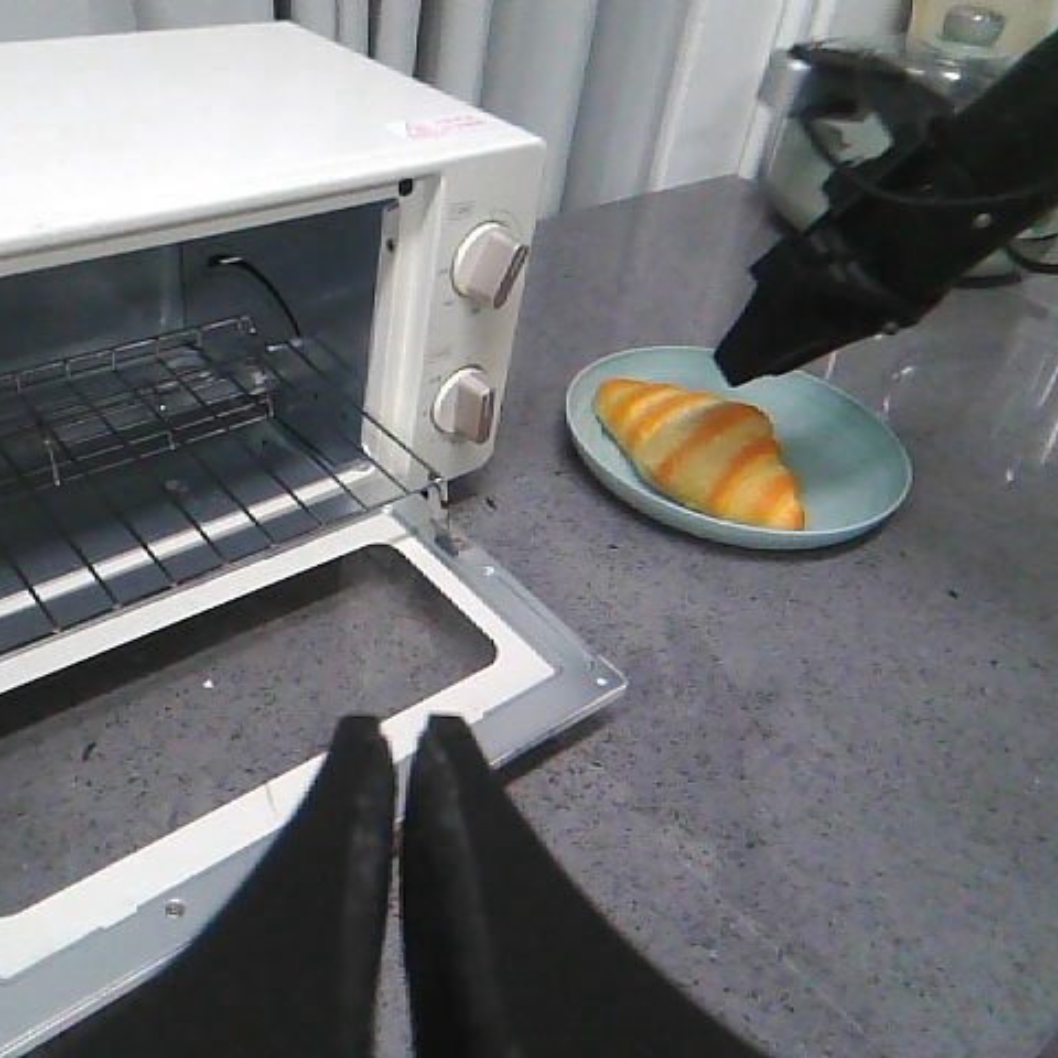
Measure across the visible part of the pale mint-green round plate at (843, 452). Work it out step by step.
Physical size ≈ 19.6 cm
Endpoints: (568, 409), (906, 493)
Size in pixels = √((906 − 568)² + (493 − 409)²) = 348 px
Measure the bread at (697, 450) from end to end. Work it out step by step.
Physical size ≈ 11.6 cm
Endpoints: (601, 424), (795, 477)
Size in pixels = √((795 − 601)² + (477 − 424)²) = 201 px
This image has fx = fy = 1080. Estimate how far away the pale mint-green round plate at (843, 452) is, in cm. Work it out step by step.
Depth = focal length × physical size ÷ size in pixels = 1080 × 19.6 ÷ 348 = 60.8 cm
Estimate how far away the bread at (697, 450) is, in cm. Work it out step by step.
Depth = focal length × physical size ÷ size in pixels = 1080 × 11.6 ÷ 201 = 62.3 cm
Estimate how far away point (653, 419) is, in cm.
62.6
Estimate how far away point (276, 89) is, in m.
0.48
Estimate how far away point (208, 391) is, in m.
0.56
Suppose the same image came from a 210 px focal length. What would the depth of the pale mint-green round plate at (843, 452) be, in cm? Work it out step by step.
Depth = focal length × physical size ÷ size in pixels = 210 × 19.6 ÷ 348 = 11.8 cm
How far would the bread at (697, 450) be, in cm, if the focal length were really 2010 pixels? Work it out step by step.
Depth = focal length × physical size ÷ size in pixels = 2010 × 11.6 ÷ 201 = 116.0 cm
